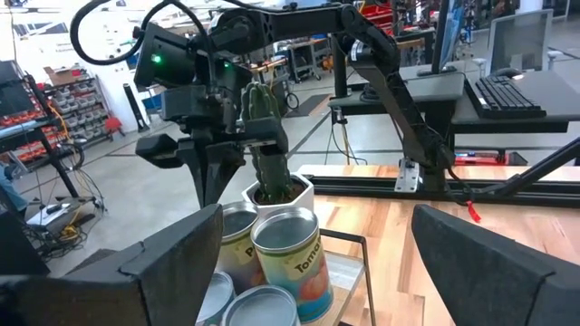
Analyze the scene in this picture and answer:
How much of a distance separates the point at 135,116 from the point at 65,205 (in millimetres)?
3255

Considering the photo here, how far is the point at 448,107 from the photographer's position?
0.963m

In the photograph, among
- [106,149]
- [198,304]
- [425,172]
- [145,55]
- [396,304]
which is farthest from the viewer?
[106,149]

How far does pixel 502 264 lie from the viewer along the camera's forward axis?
6.7 centimetres

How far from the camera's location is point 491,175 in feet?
2.343

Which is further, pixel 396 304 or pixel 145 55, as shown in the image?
pixel 396 304

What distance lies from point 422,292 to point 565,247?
263 millimetres

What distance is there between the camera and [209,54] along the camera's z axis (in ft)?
1.214

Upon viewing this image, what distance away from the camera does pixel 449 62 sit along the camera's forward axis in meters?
1.284

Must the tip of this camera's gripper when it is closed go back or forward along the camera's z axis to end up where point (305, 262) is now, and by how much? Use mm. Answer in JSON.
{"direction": "forward", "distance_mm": 158}

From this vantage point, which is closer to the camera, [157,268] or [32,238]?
[157,268]

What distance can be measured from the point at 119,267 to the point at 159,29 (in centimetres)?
36.7

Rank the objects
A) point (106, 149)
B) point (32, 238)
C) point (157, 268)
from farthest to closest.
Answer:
point (106, 149)
point (32, 238)
point (157, 268)

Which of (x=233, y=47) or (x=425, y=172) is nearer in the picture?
(x=233, y=47)

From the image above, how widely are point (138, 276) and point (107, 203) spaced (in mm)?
3750

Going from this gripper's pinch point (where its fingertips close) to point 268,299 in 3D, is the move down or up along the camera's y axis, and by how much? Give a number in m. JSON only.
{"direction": "down", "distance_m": 0.102}

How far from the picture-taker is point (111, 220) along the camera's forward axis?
280.5cm

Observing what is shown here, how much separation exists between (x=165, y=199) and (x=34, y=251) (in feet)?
3.578

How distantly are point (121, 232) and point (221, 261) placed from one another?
8.938ft

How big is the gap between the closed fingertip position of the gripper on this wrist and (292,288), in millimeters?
189

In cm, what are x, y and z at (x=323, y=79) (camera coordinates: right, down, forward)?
(65.2, -185.2, 628.1)

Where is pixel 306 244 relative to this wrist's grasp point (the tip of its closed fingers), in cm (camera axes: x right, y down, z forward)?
(0.3, 5.2, 15.5)

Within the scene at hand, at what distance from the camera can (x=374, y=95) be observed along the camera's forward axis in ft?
3.568

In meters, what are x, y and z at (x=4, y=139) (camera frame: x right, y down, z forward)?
(-2.499, -0.224, 2.519)

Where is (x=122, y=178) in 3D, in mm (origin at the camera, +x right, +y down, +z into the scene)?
(-2205, 171, 3789)

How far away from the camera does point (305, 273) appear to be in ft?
0.889

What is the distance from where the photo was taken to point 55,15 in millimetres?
4751
